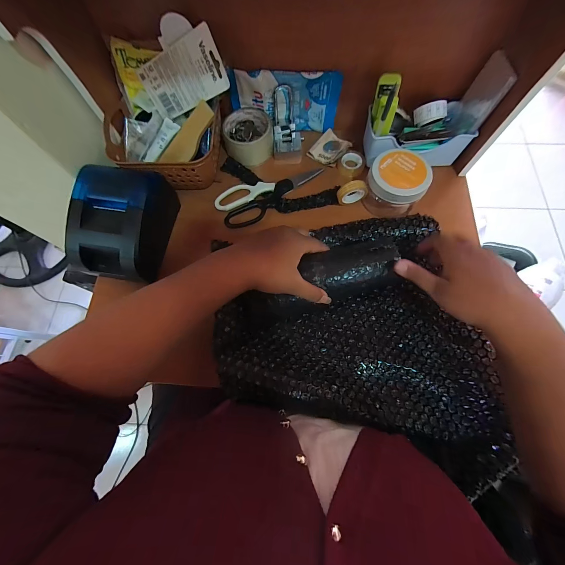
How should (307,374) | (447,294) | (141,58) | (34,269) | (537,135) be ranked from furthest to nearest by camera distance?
(537,135) > (34,269) > (141,58) > (307,374) > (447,294)

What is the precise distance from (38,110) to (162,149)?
0.15 m

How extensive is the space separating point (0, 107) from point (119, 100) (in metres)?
0.17

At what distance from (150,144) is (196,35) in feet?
0.55

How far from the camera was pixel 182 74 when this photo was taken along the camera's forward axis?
0.38 metres

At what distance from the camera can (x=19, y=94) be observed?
0.995 feet

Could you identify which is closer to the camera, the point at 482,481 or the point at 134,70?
the point at 482,481

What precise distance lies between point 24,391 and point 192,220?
0.955ft

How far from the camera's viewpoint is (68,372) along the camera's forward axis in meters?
0.21

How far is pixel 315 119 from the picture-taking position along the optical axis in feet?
1.57

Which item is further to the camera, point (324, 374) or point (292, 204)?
point (292, 204)

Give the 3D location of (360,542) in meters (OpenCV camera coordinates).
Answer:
(0.049, 0.163, 0.165)

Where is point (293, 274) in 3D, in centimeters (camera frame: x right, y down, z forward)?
(1.4, -1.0, 31.7)

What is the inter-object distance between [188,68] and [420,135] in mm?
362

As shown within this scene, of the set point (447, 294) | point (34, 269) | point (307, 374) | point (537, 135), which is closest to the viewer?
point (447, 294)

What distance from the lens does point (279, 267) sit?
0.31 metres

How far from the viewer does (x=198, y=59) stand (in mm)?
365

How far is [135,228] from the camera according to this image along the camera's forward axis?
353 mm

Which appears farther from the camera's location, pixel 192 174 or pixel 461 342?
pixel 192 174

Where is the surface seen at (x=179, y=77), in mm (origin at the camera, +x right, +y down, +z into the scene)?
(-152, -303, 388)

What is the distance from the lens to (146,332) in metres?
0.25

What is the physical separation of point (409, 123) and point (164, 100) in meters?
0.40

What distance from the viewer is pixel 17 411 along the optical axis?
21.1 cm
